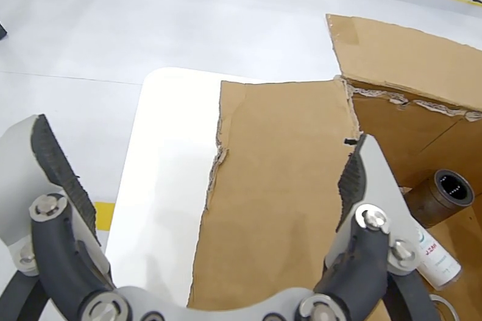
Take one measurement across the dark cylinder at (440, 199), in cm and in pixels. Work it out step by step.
Physical size ~ 5.1 cm
Edge pixels: (429, 178), (450, 216)
Size in the image = sqrt((450 - 429)**2 + (216 - 178)**2) = 43 px
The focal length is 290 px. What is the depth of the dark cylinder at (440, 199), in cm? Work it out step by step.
Depth = focal length * physical size / size in the image = 290 * 5.1 / 43 = 34.4 cm
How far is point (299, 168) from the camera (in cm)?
23.0
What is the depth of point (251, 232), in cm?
20.3
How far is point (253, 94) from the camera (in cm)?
28.8
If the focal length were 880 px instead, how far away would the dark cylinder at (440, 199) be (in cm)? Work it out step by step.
Depth = focal length * physical size / size in the image = 880 * 5.1 / 43 = 104.4 cm
